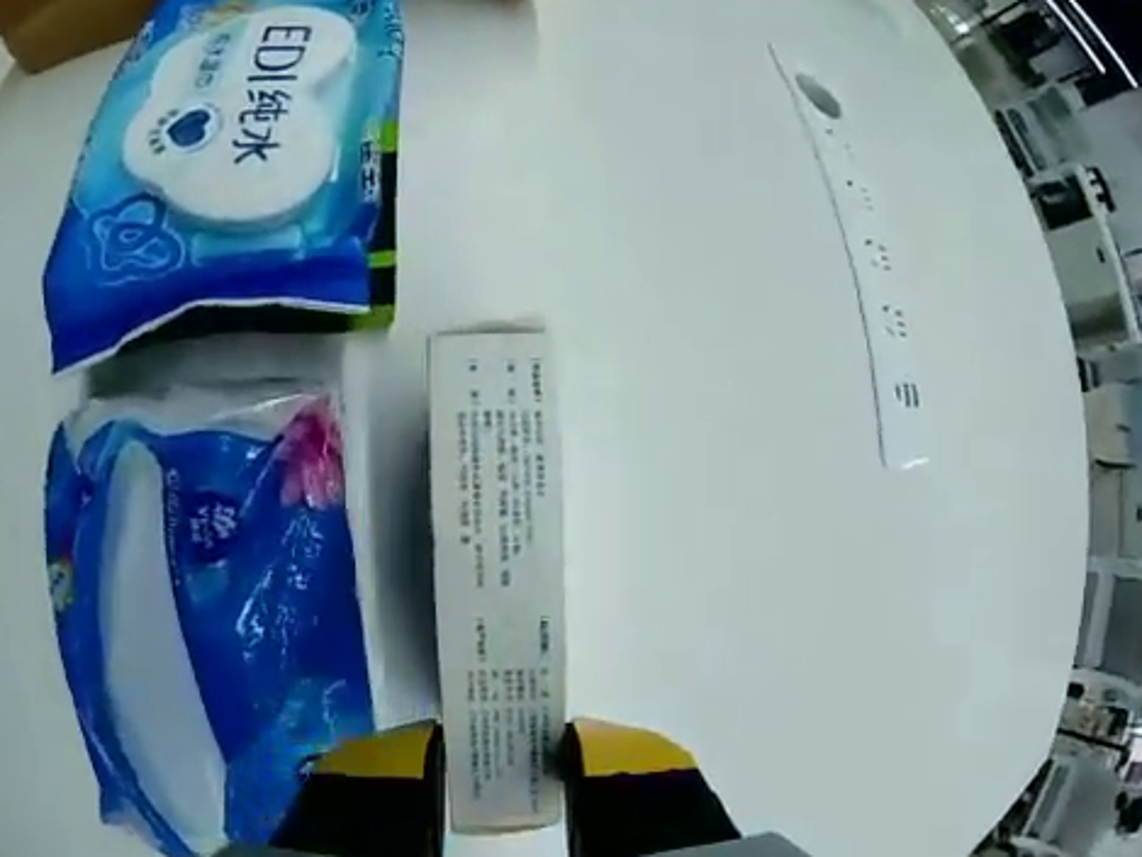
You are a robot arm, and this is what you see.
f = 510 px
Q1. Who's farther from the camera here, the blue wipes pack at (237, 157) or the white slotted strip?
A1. the white slotted strip

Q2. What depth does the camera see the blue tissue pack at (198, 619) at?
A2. 9.8 cm

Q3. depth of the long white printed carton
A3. 10.3 cm

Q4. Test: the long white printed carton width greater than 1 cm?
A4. yes

